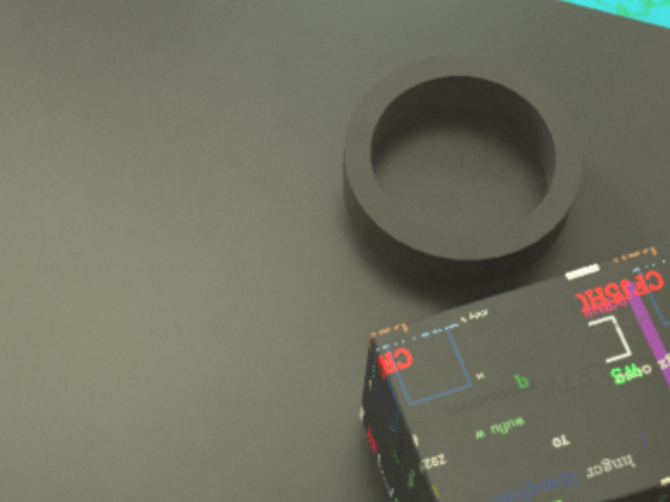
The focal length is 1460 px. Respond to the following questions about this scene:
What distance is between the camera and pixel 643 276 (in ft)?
1.68

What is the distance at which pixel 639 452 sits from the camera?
18.99 inches

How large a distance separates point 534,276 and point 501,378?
116mm

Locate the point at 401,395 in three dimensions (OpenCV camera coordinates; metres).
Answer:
(0.022, 0.049, 0.489)

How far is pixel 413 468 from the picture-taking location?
0.49m

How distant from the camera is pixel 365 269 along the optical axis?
1.970 ft

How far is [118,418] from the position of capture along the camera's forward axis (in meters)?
0.57

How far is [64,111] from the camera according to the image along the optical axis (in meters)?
0.63

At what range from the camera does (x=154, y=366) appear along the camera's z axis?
1.897ft

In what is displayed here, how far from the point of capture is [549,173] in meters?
0.61

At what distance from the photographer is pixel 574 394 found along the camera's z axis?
1.611ft

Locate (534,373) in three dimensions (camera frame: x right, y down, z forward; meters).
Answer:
(0.068, 0.042, 0.494)

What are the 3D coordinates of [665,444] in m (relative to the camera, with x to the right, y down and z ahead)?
(0.110, 0.064, 0.484)
